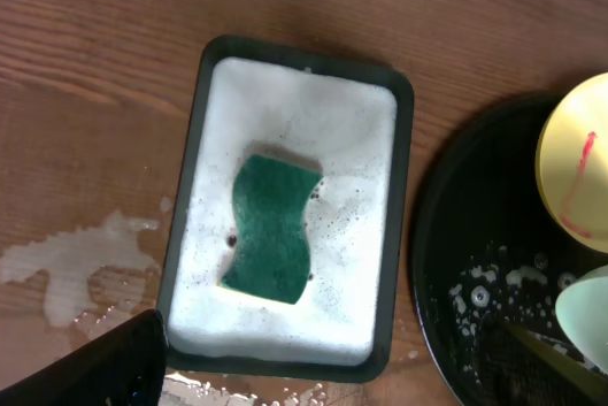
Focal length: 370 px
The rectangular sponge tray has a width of 202 mm.
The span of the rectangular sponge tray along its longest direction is 283 mm.
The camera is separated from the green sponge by 312 mm.
